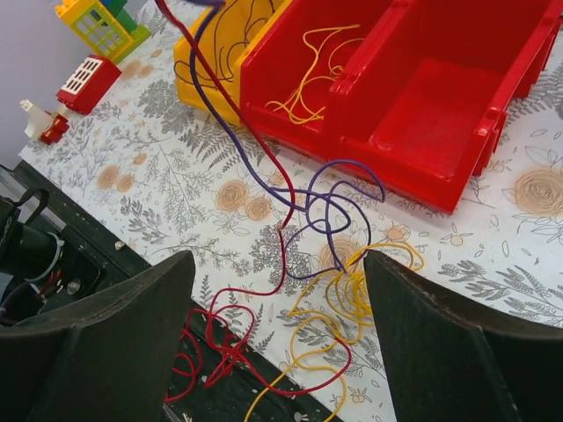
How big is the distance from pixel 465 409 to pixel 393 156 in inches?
9.50

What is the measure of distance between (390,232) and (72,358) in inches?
10.90

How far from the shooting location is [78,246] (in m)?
0.45

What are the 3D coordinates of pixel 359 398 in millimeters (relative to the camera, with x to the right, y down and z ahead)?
(59, 140, 261)

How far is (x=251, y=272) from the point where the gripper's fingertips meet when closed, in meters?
0.20

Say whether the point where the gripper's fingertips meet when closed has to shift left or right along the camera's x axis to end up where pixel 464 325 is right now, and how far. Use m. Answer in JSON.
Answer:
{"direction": "right", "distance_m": 0.039}

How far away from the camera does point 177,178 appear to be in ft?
1.42

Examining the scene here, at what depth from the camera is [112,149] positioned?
0.51 meters

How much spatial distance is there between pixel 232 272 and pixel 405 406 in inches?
10.25

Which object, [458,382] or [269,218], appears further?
[269,218]

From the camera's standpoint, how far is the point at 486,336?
6.2 centimetres

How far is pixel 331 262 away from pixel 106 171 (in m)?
0.36

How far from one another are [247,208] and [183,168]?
119 mm

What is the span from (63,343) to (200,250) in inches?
12.44

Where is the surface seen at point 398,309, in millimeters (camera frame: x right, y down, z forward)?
(37, 29, 108)

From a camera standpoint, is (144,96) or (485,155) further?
(144,96)

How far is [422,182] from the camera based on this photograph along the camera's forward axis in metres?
0.27

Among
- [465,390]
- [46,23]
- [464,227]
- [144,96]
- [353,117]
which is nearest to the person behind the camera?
[465,390]

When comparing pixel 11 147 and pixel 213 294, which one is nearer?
pixel 213 294

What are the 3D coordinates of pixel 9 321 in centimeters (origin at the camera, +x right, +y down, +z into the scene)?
(-35.4, 13.8, 44.3)

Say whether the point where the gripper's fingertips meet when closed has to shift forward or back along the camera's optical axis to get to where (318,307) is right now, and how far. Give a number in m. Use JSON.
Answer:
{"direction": "forward", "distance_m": 0.152}

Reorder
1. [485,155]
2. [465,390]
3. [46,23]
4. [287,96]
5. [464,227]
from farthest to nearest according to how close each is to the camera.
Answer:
[46,23] → [287,96] → [464,227] → [485,155] → [465,390]

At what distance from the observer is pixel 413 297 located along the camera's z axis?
0.10 m

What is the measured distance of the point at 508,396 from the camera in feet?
0.19

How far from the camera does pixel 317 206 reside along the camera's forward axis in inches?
13.54

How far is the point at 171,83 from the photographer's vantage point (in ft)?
1.72

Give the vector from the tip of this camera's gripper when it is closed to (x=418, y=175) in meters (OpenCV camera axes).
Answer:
(0.110, -0.051, 0.126)
